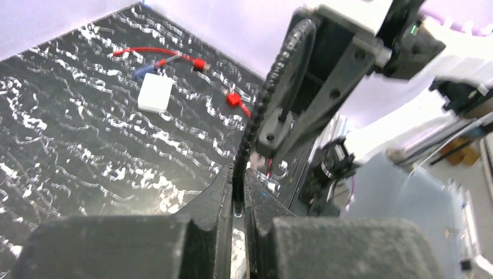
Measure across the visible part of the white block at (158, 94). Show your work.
Actual span ≈ 7.1 cm
Endpoints: (140, 89), (169, 97)
Apparent span = √((169 − 140)² + (97 − 89)²) = 30 px
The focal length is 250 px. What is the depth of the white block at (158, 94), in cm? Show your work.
Distance from the camera = focal length × actual span / apparent span = 250 × 7.1 / 30 = 59.2 cm
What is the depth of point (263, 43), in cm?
80.1
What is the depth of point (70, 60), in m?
0.622
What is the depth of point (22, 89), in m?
0.539
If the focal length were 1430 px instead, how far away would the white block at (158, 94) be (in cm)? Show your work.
Distance from the camera = focal length × actual span / apparent span = 1430 × 7.1 / 30 = 338.4 cm
